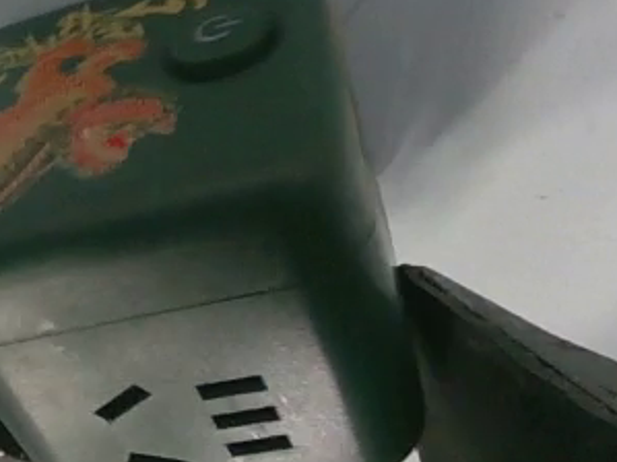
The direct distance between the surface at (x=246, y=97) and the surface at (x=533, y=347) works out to 4.5 cm.
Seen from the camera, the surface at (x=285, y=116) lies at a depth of 10.0 cm.
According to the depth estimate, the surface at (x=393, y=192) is 16.7 cm from the camera.
